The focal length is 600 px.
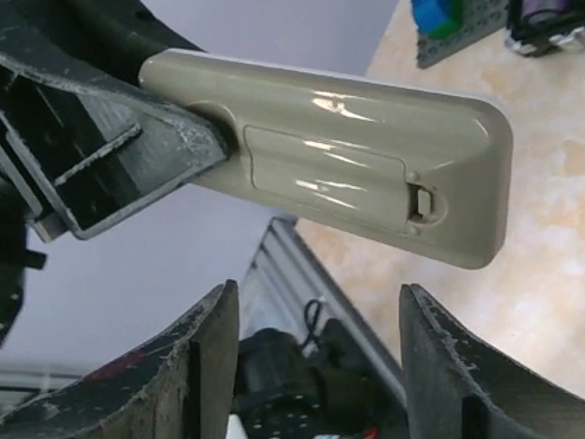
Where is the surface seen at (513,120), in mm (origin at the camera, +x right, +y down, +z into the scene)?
(189, -85, 501)

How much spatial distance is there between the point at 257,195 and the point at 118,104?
57 mm

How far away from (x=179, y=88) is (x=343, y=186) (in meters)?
0.067

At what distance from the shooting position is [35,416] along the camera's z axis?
72 millimetres

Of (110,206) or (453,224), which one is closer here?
(453,224)

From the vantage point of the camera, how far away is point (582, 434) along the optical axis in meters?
0.060

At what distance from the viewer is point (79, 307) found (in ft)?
2.559

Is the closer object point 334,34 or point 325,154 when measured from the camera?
point 325,154

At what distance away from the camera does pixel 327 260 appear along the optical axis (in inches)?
27.49

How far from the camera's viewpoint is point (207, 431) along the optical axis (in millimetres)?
108

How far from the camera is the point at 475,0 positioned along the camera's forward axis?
0.554m

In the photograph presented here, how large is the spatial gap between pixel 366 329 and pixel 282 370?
13.5 centimetres

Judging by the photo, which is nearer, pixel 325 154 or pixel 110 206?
pixel 325 154

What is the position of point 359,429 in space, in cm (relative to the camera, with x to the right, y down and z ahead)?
(6.3, 19.6, 55.8)

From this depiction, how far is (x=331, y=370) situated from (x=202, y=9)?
1.326ft

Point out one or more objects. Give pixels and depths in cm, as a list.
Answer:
- blue block (438, 0): 54.9 cm

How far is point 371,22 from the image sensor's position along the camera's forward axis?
0.734 metres

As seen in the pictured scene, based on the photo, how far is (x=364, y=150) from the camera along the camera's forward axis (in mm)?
160
